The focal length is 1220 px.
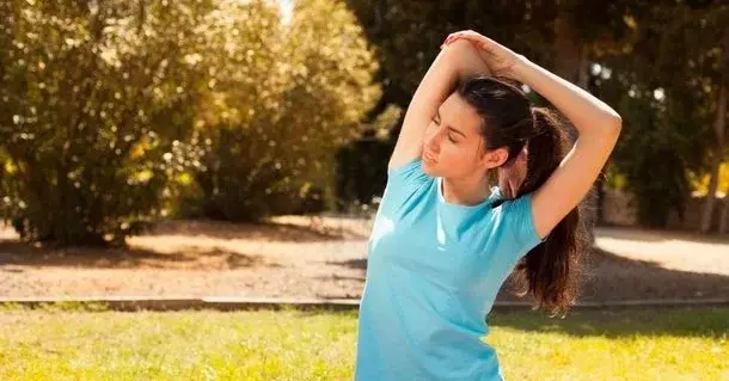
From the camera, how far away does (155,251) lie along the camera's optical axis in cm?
1847

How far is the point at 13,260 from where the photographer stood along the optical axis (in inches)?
611

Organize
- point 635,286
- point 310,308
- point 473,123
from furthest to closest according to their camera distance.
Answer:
1. point 635,286
2. point 310,308
3. point 473,123

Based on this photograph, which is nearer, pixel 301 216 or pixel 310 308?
pixel 310 308

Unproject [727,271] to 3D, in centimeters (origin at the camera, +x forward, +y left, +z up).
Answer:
(1805, -537, -120)

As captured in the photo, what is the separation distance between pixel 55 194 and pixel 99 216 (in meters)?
0.71

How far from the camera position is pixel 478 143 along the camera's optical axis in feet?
10.00

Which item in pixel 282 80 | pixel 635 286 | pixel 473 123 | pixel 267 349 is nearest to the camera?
pixel 473 123

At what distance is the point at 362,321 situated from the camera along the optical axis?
3008 mm

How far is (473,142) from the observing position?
9.99 ft

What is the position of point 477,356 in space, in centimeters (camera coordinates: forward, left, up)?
(295, -27, -40)

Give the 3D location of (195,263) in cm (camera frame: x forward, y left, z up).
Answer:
(1670, 232, -100)

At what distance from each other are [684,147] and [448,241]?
2999 centimetres

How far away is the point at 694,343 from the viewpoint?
28.8 feet

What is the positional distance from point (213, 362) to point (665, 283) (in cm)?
867

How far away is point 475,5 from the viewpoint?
1683 cm

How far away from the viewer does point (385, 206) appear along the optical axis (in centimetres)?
315

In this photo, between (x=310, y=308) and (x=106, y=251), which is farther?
(x=106, y=251)

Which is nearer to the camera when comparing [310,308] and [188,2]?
[310,308]

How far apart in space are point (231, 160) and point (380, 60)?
7539 mm

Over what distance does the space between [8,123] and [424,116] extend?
47.3ft

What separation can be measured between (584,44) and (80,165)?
25.1 feet

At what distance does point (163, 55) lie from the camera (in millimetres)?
17125
